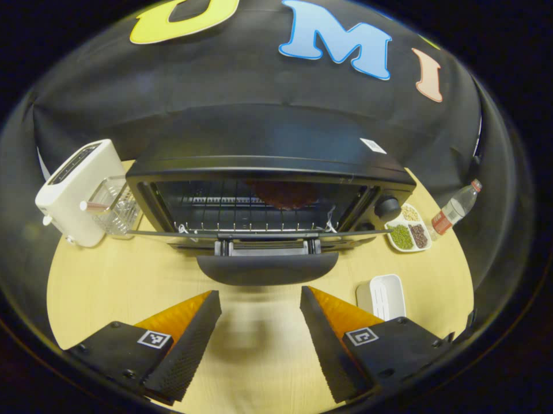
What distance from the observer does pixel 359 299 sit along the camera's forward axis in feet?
0.771

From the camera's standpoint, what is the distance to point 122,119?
0.364m

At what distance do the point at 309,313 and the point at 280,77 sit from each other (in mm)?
556

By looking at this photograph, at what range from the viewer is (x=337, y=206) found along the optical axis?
0.884 ft

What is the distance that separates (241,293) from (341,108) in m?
0.605

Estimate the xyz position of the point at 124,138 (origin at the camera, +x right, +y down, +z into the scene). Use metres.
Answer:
(-0.504, -0.272, 0.422)

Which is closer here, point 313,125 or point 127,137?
point 313,125

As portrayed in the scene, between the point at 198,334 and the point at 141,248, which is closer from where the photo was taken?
the point at 198,334

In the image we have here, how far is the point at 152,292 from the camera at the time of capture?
0.207 meters

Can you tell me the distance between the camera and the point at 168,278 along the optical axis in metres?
0.229

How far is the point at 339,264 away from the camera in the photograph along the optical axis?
0.935 feet

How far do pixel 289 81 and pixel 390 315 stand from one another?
2.093 ft

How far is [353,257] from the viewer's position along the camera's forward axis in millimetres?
300

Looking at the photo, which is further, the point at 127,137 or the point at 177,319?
the point at 127,137

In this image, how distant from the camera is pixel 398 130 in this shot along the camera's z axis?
21.15 inches

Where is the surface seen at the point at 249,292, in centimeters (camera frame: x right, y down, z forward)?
(-3.7, 14.0, 23.8)

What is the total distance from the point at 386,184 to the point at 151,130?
62.4 cm
